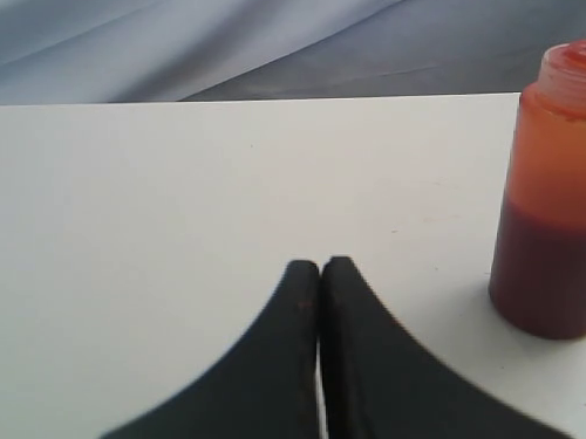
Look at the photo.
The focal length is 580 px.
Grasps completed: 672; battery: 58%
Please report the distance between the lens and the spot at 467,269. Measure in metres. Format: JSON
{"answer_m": 0.422}
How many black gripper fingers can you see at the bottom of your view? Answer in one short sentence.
I can see two black gripper fingers.
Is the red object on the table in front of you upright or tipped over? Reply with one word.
Upright
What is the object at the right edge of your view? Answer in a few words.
A reddish bottle or container
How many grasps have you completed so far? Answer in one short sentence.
I have completed 672 grasps so far.
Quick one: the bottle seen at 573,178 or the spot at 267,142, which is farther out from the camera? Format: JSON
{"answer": "spot at 267,142"}
